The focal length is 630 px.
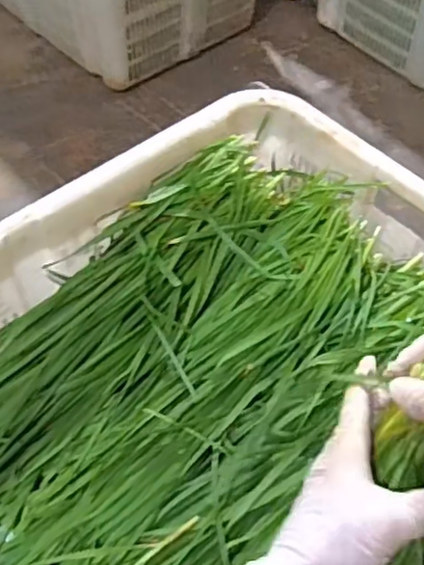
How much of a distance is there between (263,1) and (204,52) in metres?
0.265

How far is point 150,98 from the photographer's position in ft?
4.160

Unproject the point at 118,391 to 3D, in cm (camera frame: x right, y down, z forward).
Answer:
(-9.0, 10.4, 63.1)

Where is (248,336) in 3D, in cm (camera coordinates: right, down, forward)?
(3.5, 5.0, 61.2)

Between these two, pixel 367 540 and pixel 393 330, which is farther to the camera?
pixel 393 330

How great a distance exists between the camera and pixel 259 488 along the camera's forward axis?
1.780 ft

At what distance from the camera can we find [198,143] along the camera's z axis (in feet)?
2.206

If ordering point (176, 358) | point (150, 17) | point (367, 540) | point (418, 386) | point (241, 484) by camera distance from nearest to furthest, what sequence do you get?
point (367, 540)
point (418, 386)
point (241, 484)
point (176, 358)
point (150, 17)

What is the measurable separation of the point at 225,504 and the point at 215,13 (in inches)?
41.18

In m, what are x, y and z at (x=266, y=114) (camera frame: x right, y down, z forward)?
(0.063, -0.194, 0.704)

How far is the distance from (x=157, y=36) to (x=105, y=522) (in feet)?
3.085

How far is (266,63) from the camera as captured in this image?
1353mm

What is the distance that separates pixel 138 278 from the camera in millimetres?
643

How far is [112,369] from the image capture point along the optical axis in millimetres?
636

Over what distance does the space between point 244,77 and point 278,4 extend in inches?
11.30

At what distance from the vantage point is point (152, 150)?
2.146 ft

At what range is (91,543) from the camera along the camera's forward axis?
1.811 ft

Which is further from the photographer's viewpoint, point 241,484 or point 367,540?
point 241,484

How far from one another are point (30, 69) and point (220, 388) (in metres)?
0.959

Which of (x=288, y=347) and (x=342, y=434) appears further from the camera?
(x=288, y=347)

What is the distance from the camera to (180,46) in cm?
127.4

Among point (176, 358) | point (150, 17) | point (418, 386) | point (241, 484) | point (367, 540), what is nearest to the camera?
point (367, 540)

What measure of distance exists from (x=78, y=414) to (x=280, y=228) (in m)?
0.273
